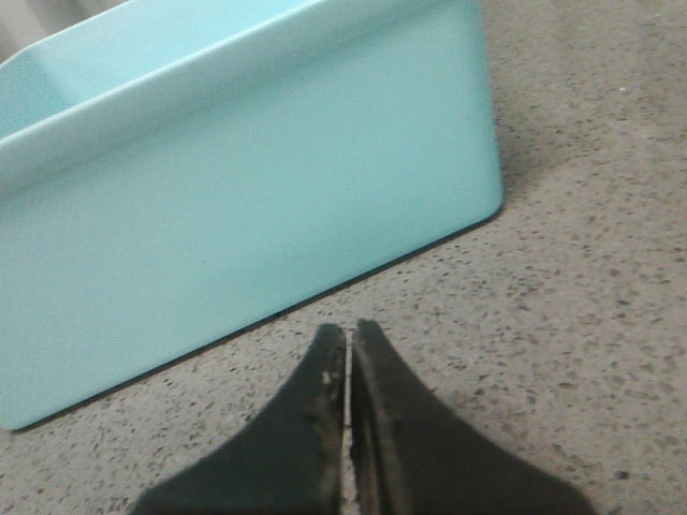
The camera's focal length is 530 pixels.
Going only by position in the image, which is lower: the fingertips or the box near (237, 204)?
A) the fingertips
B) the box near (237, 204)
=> A) the fingertips
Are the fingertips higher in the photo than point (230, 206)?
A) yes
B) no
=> B) no
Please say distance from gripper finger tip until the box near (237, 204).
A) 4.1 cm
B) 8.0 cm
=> B) 8.0 cm
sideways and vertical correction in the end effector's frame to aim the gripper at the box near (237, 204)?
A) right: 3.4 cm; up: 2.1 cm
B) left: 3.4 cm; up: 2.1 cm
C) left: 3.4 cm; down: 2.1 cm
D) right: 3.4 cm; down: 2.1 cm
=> B) left: 3.4 cm; up: 2.1 cm
